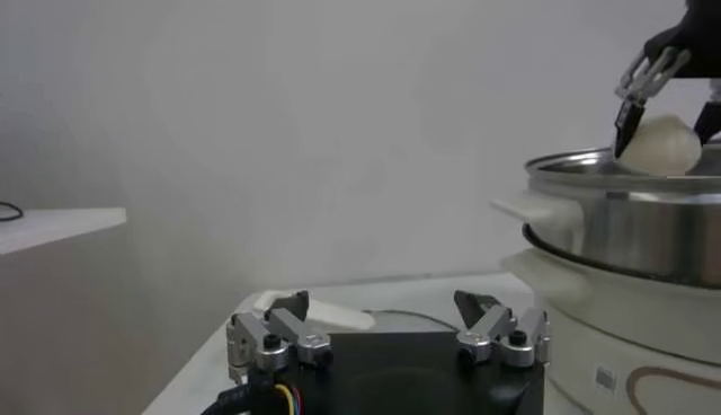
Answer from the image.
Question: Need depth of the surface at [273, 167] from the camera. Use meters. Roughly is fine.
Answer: 0.66 m

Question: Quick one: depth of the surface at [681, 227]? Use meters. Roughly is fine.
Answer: 0.23 m

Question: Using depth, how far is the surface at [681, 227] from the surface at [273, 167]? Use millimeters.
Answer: 569 mm

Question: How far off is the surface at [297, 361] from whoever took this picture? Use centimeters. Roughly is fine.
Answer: 16 cm

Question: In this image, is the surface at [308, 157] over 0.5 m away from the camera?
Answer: Yes

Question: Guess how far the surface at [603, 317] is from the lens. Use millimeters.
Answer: 286 mm

